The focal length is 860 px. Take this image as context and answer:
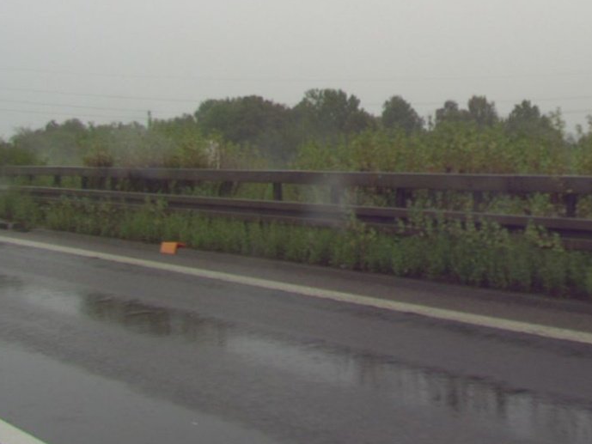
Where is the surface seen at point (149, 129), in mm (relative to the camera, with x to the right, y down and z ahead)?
(-2474, -1609, 15891)

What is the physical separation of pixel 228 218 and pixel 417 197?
286 cm

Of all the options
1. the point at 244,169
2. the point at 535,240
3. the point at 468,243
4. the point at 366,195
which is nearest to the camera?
the point at 535,240

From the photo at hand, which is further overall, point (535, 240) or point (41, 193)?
point (41, 193)

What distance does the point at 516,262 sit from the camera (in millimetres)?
8384

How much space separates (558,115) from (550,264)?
5.22 feet

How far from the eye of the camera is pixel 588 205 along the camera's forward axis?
9309 millimetres

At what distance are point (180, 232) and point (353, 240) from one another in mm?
3909

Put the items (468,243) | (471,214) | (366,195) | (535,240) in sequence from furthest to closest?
1. (366,195)
2. (471,214)
3. (468,243)
4. (535,240)

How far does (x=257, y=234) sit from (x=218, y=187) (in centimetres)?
197

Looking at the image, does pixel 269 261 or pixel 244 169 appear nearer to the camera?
pixel 269 261

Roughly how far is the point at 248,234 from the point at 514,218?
4723 millimetres

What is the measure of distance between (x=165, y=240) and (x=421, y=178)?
4.26 metres

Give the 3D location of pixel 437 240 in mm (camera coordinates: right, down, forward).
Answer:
(1567, 210, 9491)

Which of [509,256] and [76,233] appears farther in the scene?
[76,233]

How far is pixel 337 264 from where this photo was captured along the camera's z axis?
1088 cm

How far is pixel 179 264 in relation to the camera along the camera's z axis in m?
12.4

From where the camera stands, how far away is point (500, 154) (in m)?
11.7

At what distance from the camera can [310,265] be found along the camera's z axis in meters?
11.3

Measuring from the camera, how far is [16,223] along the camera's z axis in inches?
757

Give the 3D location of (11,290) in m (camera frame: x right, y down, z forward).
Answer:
(-6.28, 1.45, 21.84)

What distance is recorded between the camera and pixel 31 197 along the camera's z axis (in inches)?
761

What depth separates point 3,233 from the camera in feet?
59.7
